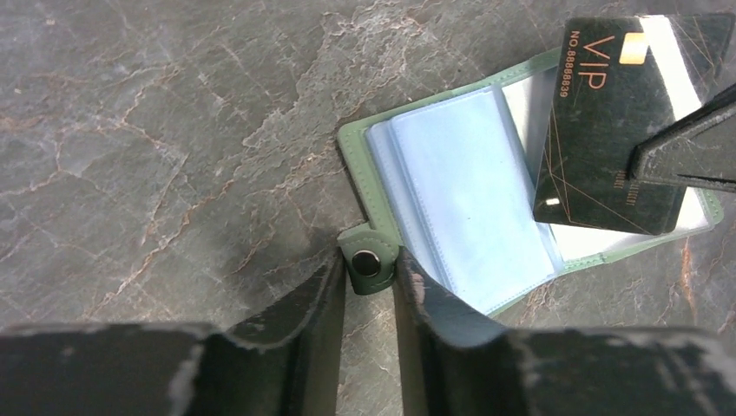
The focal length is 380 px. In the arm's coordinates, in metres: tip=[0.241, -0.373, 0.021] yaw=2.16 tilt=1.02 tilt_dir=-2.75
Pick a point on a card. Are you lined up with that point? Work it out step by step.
Card: at (640, 62)
Going straight down, the gripper lands at: (369, 256)
Error right in the picture ≈ 0.094 m
Error up in the picture ≈ 0.073 m
Picture right, in the arm's axes = (cos(yaw), sin(yaw)) = (cos(2.16), sin(2.16)) = (-0.556, 0.831)
Picture up, in the arm's axes = (-sin(yaw), cos(yaw)) = (-0.831, -0.556)
Move = error right * picture right + error up * picture up = 0.094 * (-0.556, 0.831) + 0.073 * (-0.831, -0.556) = (-0.113, 0.038) m
Target = tip + move = (0.241, -0.373) + (-0.113, 0.038) = (0.128, -0.335) m
Length of the move = sqrt((-0.113)^2 + 0.038^2) = 0.119 m
Lined up (within 0.02 m)? 0.119 >= 0.02, so no
